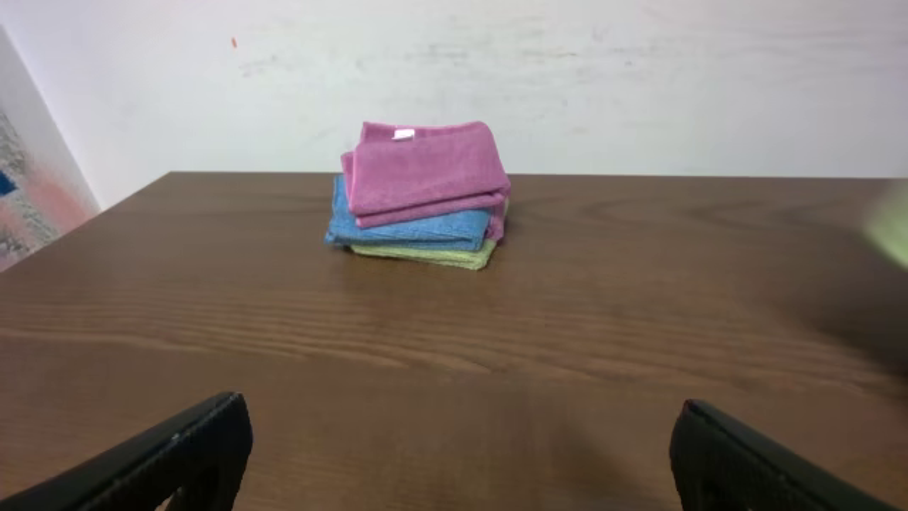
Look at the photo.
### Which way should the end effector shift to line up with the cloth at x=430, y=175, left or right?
left

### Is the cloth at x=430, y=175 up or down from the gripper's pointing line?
down

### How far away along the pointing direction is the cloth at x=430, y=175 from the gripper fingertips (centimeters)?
approximately 33.5cm

